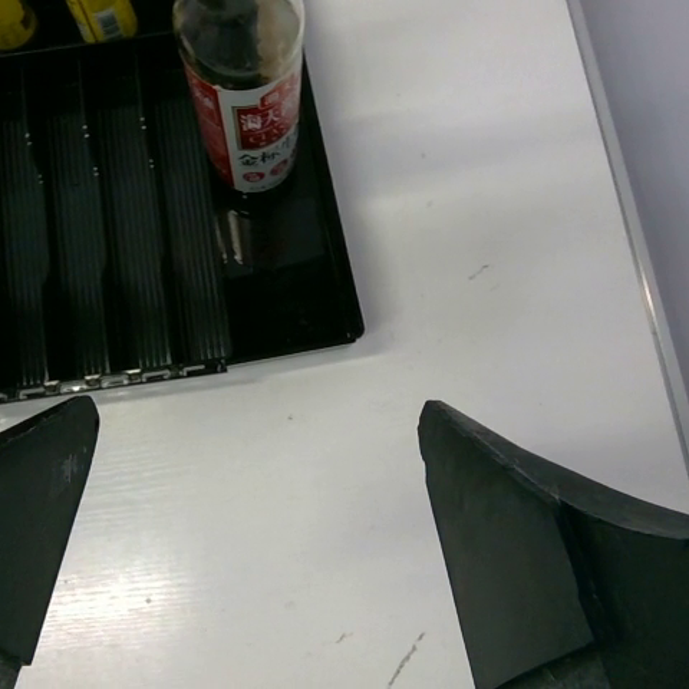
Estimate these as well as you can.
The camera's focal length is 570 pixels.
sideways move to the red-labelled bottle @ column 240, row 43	left: 1.3 cm
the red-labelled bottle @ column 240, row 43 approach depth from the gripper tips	19.3 cm
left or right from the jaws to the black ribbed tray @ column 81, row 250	left
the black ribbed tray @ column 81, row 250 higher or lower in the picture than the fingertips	higher
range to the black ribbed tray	42.5 cm
